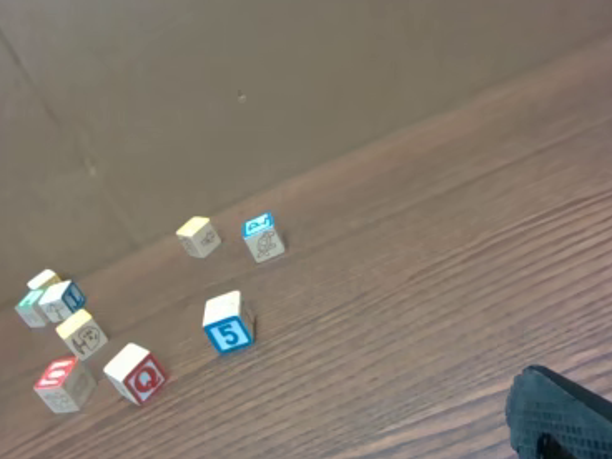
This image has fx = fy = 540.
* **the pale cube at (64, 388) ahead of fingertips along the approach axis:** 24.8 centimeters
* **left or right from the gripper to the cream cube at (82, 335):** Left
* **the pale cube at (64, 388) left/right from fingers:** 15.1 centimeters to the left
* **forward reach from fingertips to the cream cube at (82, 335):** 31.9 centimeters
